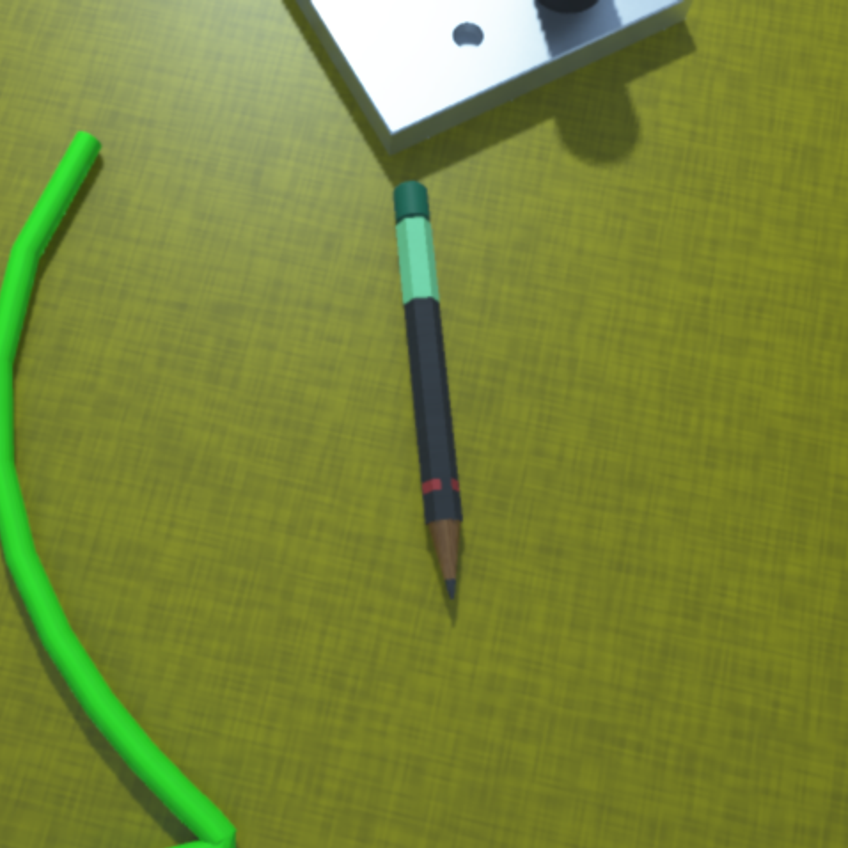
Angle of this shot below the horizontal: 72°
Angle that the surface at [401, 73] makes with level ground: 0°
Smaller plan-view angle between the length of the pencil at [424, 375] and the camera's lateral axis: 84°
